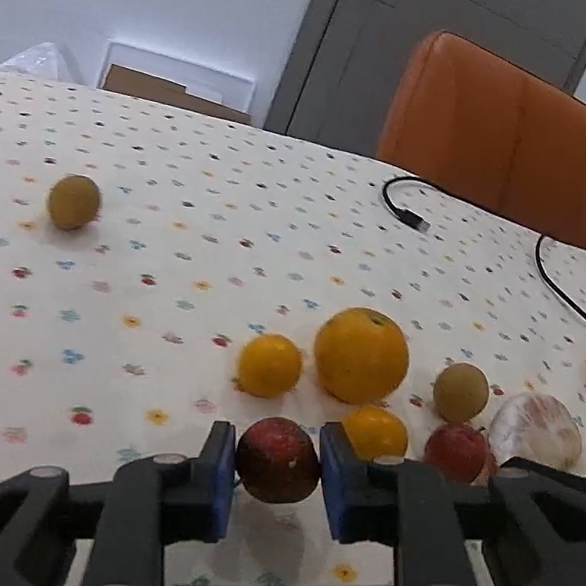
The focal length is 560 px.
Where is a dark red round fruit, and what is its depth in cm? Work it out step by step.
Location: (277, 461)
Endpoints: (278, 417), (278, 503)
Span in the image = 503 − 417 = 86 px
Real span ≈ 2.2 cm
Distance = focal length × real span ÷ span in the image = 560 × 2.2 ÷ 86 = 14.3 cm
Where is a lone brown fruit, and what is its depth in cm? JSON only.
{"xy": [73, 203], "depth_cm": 24.8}
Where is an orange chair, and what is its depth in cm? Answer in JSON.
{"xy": [506, 138], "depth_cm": 65.7}
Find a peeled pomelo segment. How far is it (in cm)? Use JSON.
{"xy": [537, 429], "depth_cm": 22.3}
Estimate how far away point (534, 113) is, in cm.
66.6
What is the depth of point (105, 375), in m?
0.191
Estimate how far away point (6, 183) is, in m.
0.272
